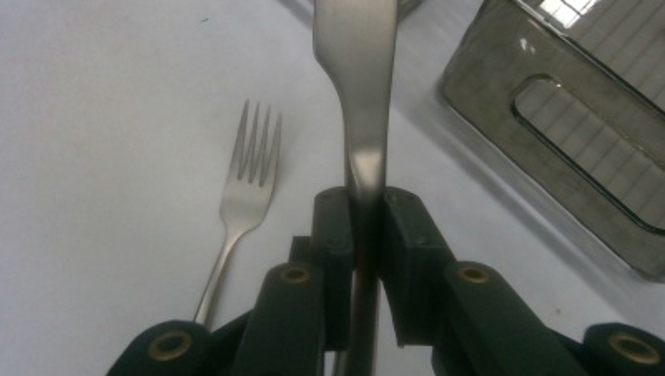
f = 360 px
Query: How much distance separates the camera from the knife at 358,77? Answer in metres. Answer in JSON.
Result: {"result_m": 0.099}
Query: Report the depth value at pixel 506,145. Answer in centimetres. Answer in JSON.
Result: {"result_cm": 18.1}
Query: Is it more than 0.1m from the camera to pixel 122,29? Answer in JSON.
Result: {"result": true}
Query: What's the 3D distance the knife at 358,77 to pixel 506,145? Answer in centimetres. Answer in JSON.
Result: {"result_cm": 11.5}
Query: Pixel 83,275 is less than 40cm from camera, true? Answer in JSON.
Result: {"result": true}
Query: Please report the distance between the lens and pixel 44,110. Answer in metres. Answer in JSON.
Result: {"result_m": 0.188}
